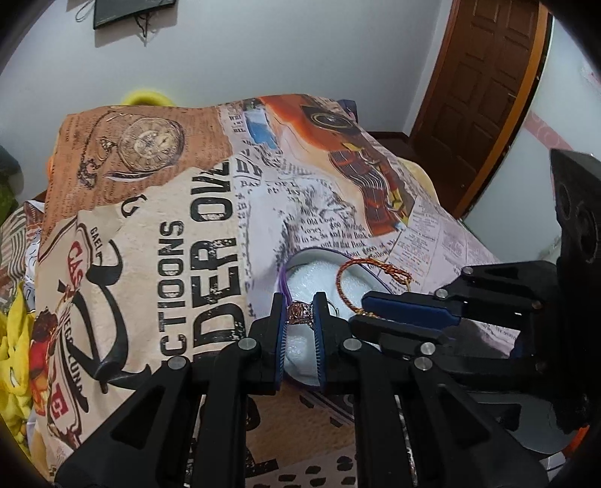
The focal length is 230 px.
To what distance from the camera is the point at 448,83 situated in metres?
1.24

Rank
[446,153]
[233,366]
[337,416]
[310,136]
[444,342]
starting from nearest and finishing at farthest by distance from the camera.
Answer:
[233,366], [444,342], [337,416], [310,136], [446,153]

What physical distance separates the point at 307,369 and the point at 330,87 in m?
1.57

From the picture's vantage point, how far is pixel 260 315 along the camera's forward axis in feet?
0.52

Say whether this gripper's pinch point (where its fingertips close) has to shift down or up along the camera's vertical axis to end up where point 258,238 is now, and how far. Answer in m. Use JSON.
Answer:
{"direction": "up", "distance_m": 0.037}

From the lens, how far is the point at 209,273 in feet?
0.57

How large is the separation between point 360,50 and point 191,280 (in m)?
1.64

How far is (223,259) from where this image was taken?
18.1 centimetres

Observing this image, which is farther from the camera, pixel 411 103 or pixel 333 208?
pixel 411 103

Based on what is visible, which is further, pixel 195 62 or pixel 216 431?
pixel 195 62

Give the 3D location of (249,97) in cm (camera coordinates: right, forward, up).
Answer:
(-28.5, 108.7, 80.9)

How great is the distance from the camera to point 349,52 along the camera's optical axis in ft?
3.51

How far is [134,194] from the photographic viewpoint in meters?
0.26

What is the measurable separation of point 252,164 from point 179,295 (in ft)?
0.59

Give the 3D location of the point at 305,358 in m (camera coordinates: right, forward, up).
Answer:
(0.003, 0.137, -0.076)

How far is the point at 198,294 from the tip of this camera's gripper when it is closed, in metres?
0.08

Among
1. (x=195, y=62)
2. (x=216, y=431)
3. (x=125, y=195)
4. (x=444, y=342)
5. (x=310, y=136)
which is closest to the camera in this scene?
(x=216, y=431)

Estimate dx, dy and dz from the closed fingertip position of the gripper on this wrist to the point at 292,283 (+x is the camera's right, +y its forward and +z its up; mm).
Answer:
(-6, 40, 4)

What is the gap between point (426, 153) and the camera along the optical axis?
1.73 metres

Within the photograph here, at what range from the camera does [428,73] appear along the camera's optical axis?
52.63 inches

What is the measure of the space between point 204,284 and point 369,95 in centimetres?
178.7

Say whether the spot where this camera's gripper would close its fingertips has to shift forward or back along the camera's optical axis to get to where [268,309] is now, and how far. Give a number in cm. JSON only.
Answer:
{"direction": "forward", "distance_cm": 2.8}

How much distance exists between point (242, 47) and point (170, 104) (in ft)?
1.52

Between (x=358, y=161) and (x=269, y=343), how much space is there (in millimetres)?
380

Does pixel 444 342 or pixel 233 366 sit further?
pixel 444 342

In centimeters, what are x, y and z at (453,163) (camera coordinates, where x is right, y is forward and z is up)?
(124.6, 151.3, 64.3)

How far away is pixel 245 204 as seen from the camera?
214mm
